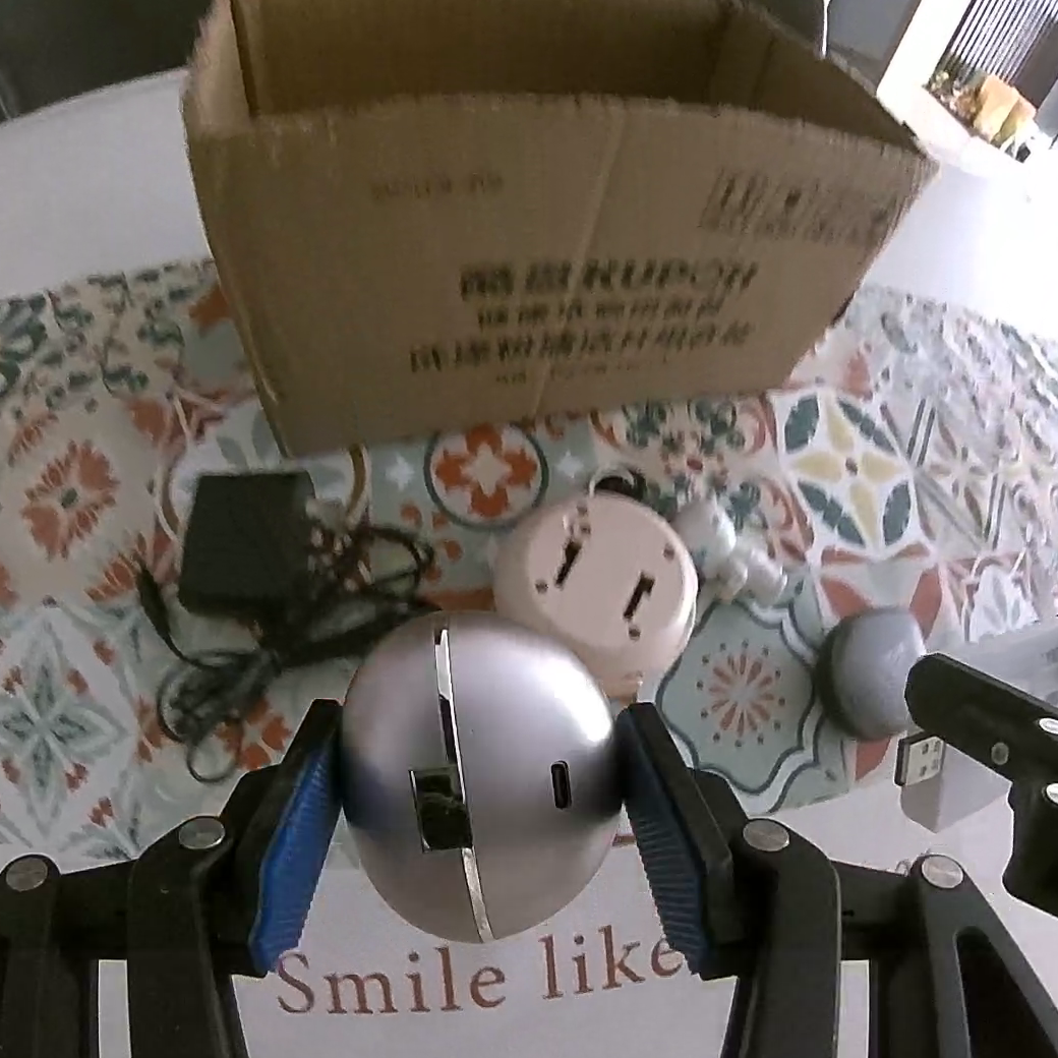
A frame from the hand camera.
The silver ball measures five centimetres across.
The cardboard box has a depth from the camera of thirteen centimetres.
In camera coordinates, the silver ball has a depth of ten centimetres.
